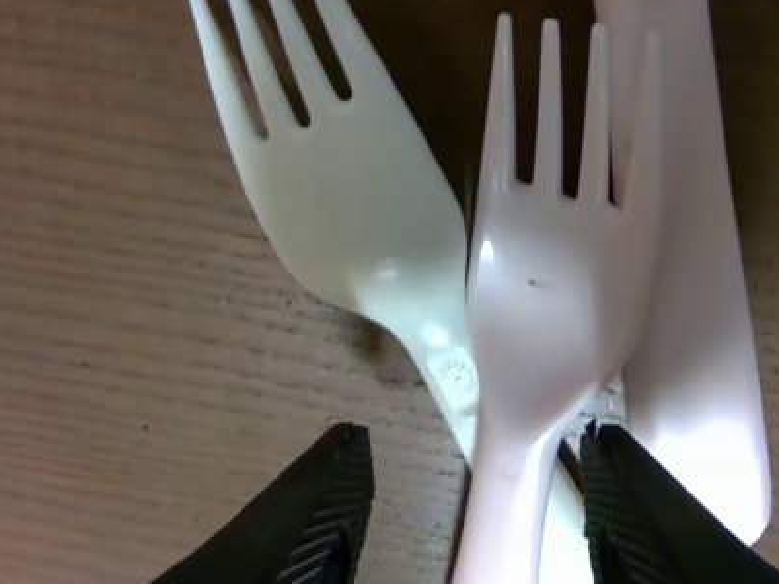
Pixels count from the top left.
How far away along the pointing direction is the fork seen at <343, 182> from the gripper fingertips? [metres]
About 0.014 metres.

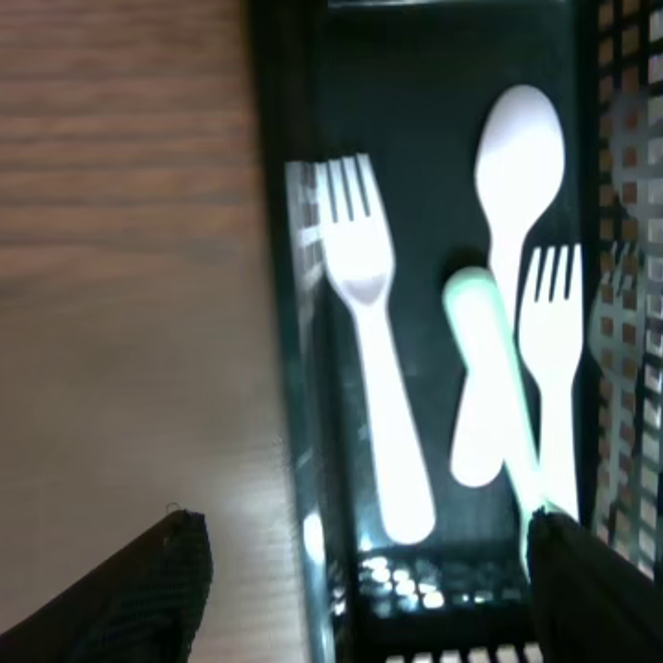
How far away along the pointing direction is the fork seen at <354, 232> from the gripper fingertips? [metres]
About 0.156 metres.

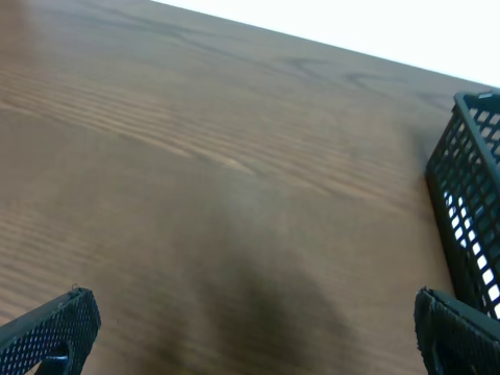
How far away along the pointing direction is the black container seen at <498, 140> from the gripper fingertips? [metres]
About 0.254 metres.

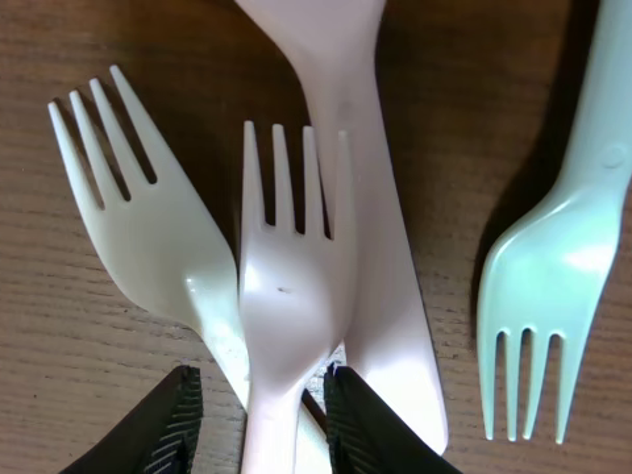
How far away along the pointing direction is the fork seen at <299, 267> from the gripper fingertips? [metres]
About 0.005 metres.

